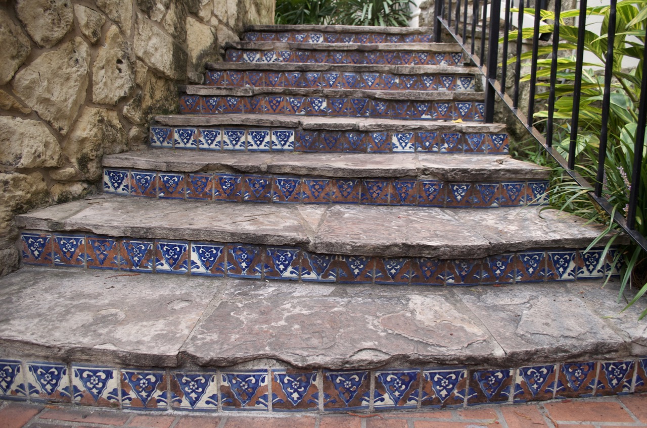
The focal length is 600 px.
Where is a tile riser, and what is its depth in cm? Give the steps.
Position in the image: (305, 262)
Edges: (20, 249), (618, 271)
Apparent size = sqrt((618 - 20)^2 + (271 - 249)^2) = 598 px
Actual size: about 181.5 cm
Distance = focal length * actual size / apparent size = 600 * 181.5 / 598 = 182.1 cm
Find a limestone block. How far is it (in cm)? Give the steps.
Position in the image: (57, 83)
Edges: (41, 117), (78, 37)
Apparent size = sqrt((78 - 41)^2 + (117 - 37)^2) = 88 px
Actual size: about 28.6 cm
Distance = focal length * actual size / apparent size = 600 * 28.6 / 88 = 195.0 cm
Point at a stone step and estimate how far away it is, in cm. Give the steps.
Position in the image: (315, 241)
Edges: (16, 222), (614, 250)
Apparent size = sqrt((614 - 16)^2 + (250 - 222)^2) = 599 px
Actual size: about 182.2 cm
Distance = focal length * actual size / apparent size = 600 * 182.2 / 599 = 182.5 cm
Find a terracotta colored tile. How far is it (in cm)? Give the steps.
Position in the image: (588, 411)
Edges: (546, 409), (631, 416)
Apparent size = sqrt((631 - 546)^2 + (416 - 409)^2) = 85 px
Actual size: about 21.2 cm
Distance = focal length * actual size / apparent size = 600 * 21.2 / 85 = 149.6 cm
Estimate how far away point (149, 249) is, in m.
1.828
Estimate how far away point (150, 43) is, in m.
2.485
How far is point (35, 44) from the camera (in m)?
1.867
